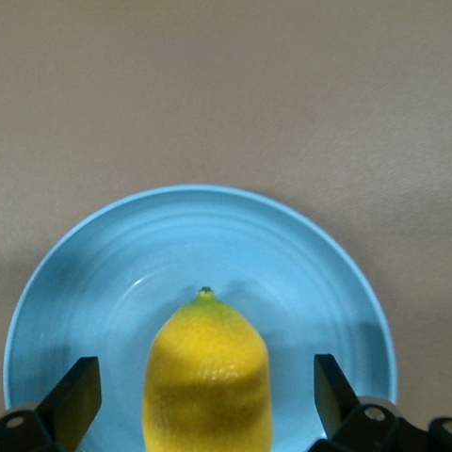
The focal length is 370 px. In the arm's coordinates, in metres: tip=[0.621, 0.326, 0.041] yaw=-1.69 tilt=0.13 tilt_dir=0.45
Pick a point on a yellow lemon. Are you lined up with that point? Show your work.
Yellow lemon: at (208, 378)
Going straight down, the gripper lands at: (207, 360)
Gap right in the picture: about 0.002 m
Gap up in the picture: about -0.002 m
Picture right, in the arm's axes = (cos(yaw), sin(yaw)) = (cos(-1.69), sin(-1.69)) = (-0.119, -0.993)
Picture up, in the arm's axes = (-sin(yaw), cos(yaw)) = (0.993, -0.119)
Move = gap right * picture right + gap up * picture up = 0.002 * (-0.119, -0.993) + (-0.002) * (0.993, -0.119) = (-0.002, -0.002) m
Target = tip + move = (0.621, 0.326) + (-0.002, -0.002) = (0.619, 0.324) m
Length of the move = sqrt((-0.002)^2 + (-0.002)^2) = 0.003 m
Lined up (within 0.02 m)? 0.003 < 0.02, so yes
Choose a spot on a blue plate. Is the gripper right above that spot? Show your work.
Blue plate: at (99, 273)
Going straight down, the gripper lands at: (207, 360)
Gap right in the picture: about -0.063 m
Gap up in the picture: about 0.035 m
Picture right, in the arm's axes = (cos(yaw), sin(yaw)) = (cos(-1.69), sin(-1.69)) = (-0.119, -0.993)
Picture up, in the arm's axes = (-sin(yaw), cos(yaw)) = (0.993, -0.119)
Move = gap right * picture right + gap up * picture up = -0.063 * (-0.119, -0.993) + 0.035 * (0.993, -0.119) = (0.042, 0.058) m
Target = tip + move = (0.621, 0.326) + (0.042, 0.058) = (0.663, 0.384) m
Length of the move = sqrt(0.042^2 + 0.058^2) = 0.072 m
Lined up (within 0.02 m)? 0.072 >= 0.02, so no
